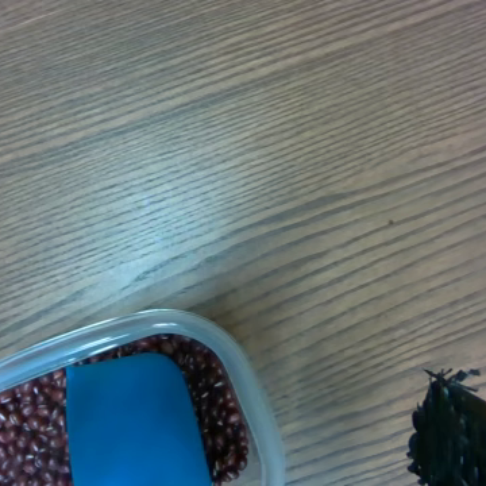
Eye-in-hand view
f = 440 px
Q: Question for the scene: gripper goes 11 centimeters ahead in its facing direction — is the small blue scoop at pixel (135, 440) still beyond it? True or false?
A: False
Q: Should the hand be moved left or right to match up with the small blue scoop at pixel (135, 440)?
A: Left
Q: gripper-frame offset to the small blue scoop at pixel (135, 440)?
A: Left 2.8 centimeters / down 6.1 centimeters / forward 4.3 centimeters
